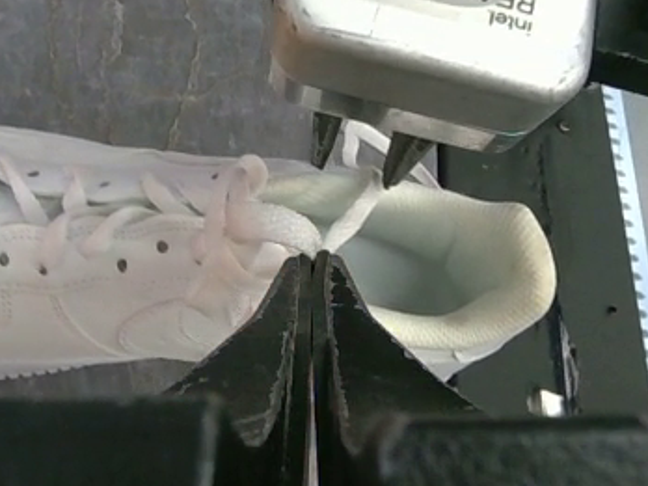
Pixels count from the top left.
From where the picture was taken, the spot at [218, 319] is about 23.8 centimetres away.
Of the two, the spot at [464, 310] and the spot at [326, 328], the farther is the spot at [464, 310].
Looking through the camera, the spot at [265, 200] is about 23.3 centimetres away.
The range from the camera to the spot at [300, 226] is 22.0 centimetres.
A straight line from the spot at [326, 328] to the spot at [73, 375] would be 22.1 centimetres long.
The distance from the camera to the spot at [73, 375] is 29.9 centimetres.
